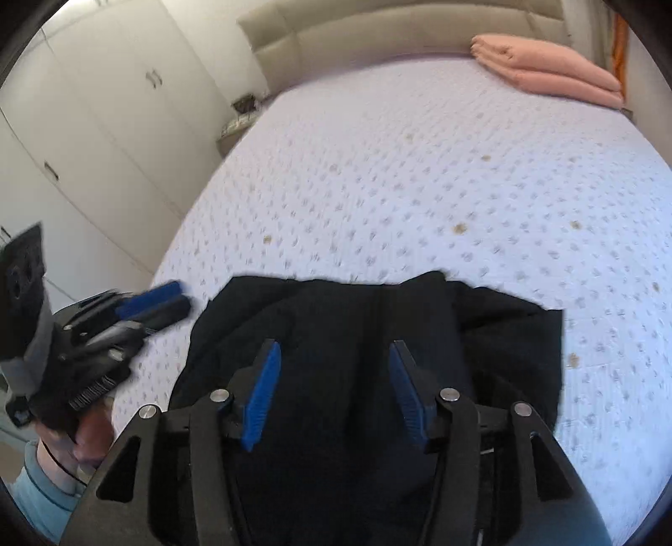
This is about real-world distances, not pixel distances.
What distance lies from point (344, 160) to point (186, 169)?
1286mm

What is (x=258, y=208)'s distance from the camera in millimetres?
632

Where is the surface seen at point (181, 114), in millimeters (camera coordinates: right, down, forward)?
(-1006, -1091, 1219)

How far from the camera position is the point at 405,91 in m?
0.77

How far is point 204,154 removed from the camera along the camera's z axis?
1.47 metres

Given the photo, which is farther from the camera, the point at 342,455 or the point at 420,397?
the point at 342,455

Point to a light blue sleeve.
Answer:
(46,496)

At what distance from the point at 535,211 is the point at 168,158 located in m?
1.74

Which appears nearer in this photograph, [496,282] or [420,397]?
[420,397]

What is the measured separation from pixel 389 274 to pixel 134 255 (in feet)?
4.39

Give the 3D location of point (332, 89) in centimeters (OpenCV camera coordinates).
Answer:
(-0.1, -91.9, 100.0)

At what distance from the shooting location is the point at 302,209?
0.56 m

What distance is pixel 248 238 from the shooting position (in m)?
0.58

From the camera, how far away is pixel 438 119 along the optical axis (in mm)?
606

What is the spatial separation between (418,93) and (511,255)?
2.488 ft

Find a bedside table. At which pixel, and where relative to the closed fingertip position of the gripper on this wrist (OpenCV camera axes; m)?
[240, 122], offset (-0.665, -1.151, 1.371)

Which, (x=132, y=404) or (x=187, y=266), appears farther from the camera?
(x=187, y=266)

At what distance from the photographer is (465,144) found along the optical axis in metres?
0.52

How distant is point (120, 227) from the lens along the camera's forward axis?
3.198 feet
